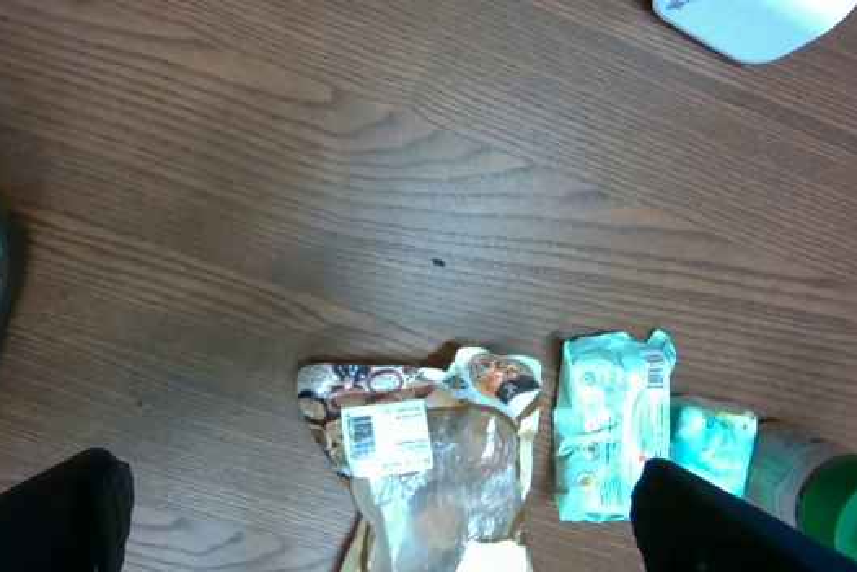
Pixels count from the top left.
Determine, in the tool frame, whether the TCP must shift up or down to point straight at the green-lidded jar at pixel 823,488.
Down.
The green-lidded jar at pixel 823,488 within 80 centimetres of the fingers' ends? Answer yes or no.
Yes.
